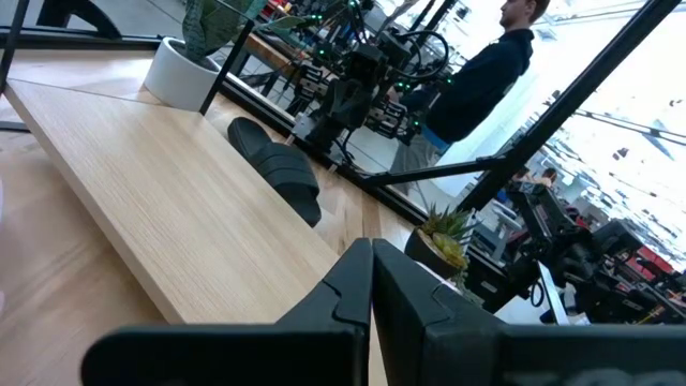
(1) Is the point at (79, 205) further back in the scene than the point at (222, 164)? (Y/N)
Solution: N.
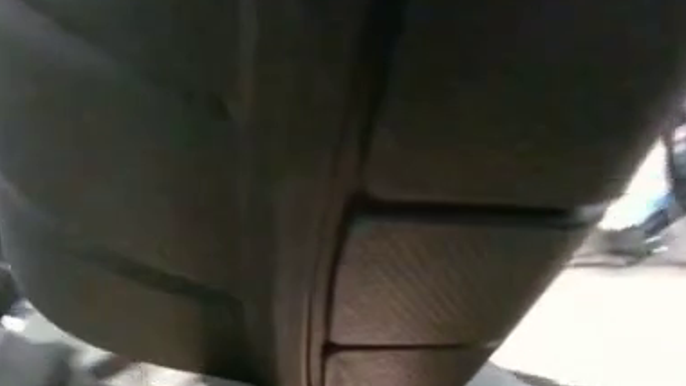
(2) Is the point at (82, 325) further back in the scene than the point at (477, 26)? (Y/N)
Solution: Y.
